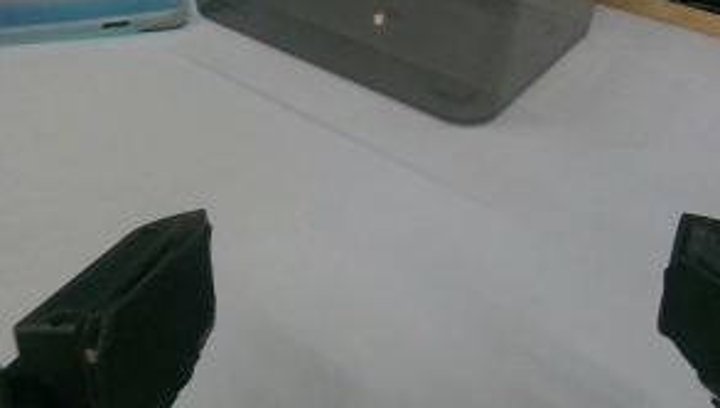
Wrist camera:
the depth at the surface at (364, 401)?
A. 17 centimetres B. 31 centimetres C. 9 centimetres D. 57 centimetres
A. 17 centimetres
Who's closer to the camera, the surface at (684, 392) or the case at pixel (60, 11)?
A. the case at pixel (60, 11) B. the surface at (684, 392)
B. the surface at (684, 392)
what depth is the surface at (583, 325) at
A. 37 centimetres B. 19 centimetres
B. 19 centimetres
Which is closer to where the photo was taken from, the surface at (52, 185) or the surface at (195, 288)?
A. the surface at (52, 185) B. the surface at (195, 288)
B. the surface at (195, 288)
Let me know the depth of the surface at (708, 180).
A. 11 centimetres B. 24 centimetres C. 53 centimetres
B. 24 centimetres
